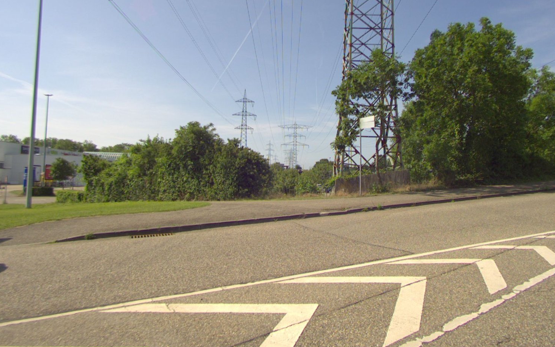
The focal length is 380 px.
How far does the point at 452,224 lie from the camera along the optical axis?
8.98 metres

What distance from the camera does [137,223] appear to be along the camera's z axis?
9818 mm

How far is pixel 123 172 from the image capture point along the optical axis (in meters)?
28.5

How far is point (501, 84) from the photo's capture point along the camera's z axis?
61.2ft

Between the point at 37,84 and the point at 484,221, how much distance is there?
22456 millimetres

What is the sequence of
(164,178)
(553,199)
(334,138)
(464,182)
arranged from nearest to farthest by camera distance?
(553,199)
(334,138)
(464,182)
(164,178)

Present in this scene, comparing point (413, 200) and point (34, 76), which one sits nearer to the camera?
point (413, 200)

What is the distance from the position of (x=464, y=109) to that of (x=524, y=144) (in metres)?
6.51

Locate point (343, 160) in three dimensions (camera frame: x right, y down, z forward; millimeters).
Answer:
(3526, -679, 20129)

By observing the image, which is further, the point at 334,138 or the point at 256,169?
the point at 256,169

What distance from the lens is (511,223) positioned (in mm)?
9014

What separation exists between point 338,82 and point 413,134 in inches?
461

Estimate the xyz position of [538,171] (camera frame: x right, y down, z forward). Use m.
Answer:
(15.19, -0.13, 22.14)

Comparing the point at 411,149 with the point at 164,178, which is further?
the point at 411,149

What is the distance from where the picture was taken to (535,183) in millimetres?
19102

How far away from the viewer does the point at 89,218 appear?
11.3 meters

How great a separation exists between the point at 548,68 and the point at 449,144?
1514cm

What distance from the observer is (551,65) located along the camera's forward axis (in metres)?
27.2

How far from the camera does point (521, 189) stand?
16438mm

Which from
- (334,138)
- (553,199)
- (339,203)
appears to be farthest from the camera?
(334,138)

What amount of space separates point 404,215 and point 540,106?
18440mm

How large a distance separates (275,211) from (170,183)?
14.2 metres

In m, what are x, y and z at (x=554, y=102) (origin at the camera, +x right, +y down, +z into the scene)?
(19.13, -4.74, 26.09)
